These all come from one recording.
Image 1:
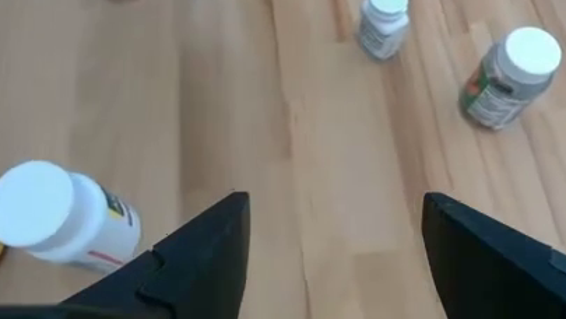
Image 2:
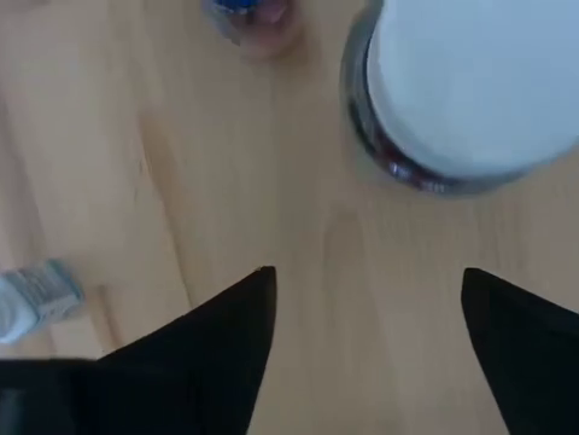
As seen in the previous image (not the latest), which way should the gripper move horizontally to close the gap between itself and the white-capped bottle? Right.
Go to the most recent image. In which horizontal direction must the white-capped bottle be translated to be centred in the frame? Right.
